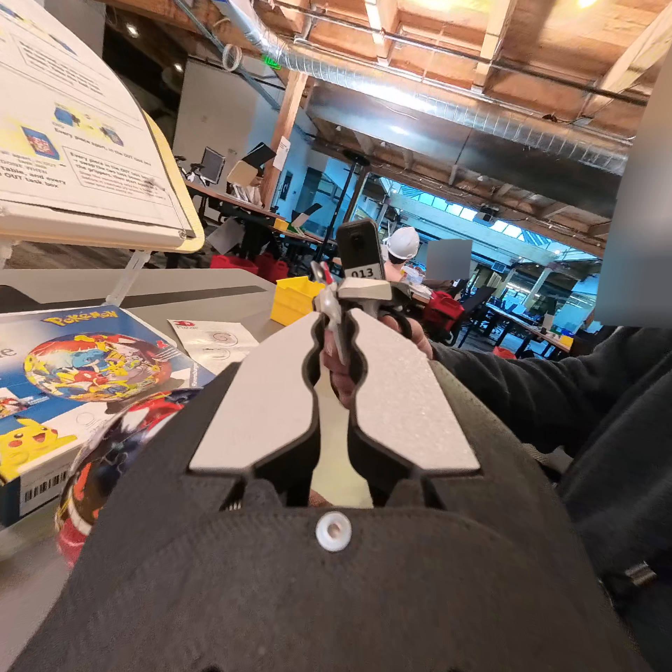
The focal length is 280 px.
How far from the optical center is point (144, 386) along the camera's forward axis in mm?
293

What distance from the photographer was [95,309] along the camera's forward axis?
0.363 metres

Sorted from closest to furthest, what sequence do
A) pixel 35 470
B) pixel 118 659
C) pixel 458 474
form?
pixel 118 659 → pixel 458 474 → pixel 35 470

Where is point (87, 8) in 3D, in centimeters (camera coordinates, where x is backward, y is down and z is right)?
(-464.6, -539.6, -409.2)

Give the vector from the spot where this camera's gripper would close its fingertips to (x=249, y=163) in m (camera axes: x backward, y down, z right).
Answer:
(-2.505, -1.605, -0.814)

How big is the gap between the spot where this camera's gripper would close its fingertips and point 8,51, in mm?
465

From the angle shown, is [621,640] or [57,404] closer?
[621,640]

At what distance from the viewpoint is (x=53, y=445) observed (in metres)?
0.208

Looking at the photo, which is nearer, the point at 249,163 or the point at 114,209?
the point at 114,209

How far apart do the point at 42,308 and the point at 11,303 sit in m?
0.032

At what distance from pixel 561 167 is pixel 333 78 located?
3.114m

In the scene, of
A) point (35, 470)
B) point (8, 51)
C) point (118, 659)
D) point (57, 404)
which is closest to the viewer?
point (118, 659)

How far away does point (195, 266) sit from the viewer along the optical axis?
310.1 cm

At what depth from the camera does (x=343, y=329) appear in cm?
16.9

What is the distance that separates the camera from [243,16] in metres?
3.235

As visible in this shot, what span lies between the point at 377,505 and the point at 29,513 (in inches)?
11.79

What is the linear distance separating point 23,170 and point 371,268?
35.1 centimetres

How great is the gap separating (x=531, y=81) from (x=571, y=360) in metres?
4.534

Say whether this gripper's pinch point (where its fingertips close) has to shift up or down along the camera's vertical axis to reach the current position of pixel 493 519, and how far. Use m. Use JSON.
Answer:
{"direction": "down", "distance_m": 0.045}

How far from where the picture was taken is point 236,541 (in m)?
0.048

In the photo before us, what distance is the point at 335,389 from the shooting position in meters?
0.292

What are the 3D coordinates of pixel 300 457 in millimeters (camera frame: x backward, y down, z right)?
(-70, 30, -9)

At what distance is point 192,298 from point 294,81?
15.933 ft

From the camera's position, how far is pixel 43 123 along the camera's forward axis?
30.1 centimetres

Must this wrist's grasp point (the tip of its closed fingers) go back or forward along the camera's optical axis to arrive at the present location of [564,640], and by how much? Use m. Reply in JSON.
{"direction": "back", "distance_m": 0.105}

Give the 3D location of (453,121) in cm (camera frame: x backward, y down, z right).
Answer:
(-344.1, -261.2, 143.7)
